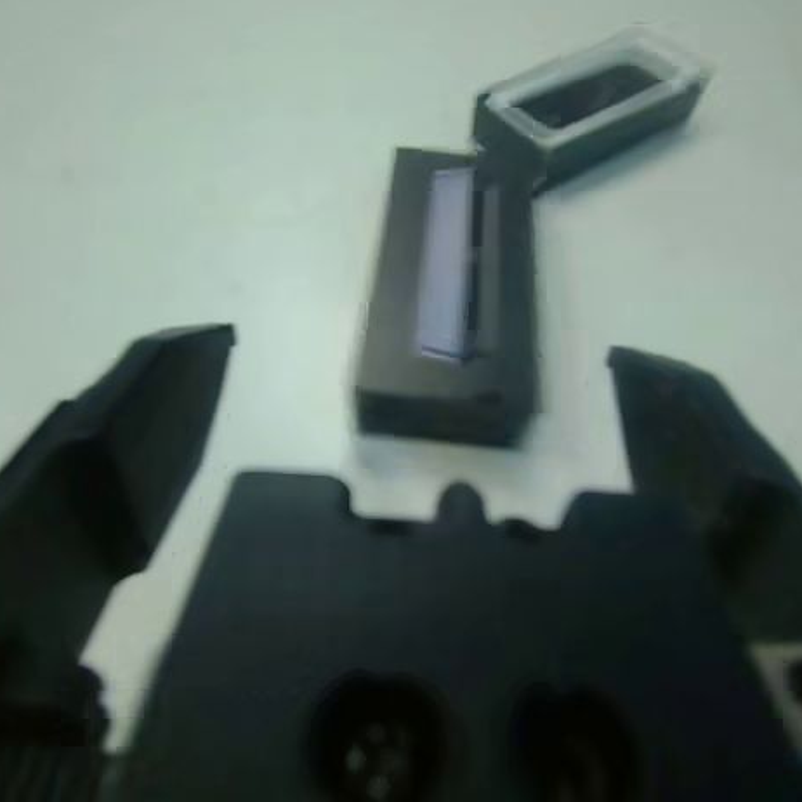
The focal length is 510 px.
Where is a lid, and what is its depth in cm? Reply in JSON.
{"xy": [452, 301], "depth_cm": 15.7}
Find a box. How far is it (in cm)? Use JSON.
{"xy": [592, 103], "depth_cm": 22.2}
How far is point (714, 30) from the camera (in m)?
0.289
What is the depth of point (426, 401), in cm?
14.3
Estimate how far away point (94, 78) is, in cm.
24.9
